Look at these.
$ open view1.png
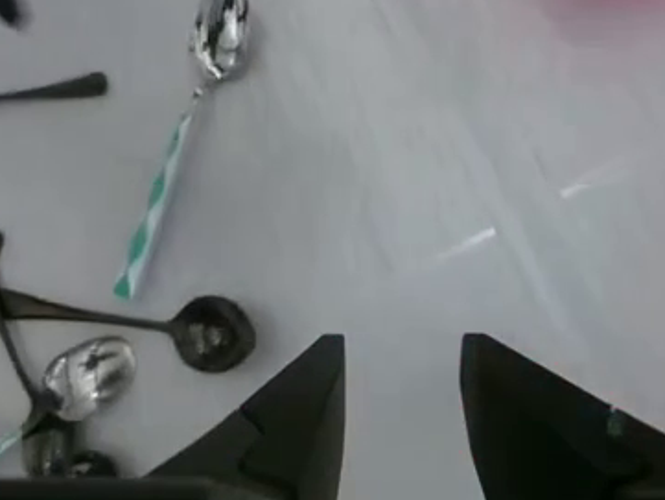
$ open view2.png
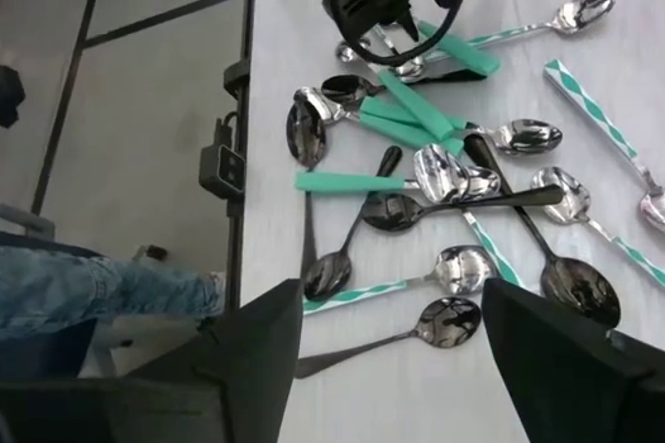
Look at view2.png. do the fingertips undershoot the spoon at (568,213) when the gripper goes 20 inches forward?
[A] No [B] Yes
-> A
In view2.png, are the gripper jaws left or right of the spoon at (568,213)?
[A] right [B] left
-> B
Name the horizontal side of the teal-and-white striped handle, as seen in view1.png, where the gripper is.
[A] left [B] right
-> B
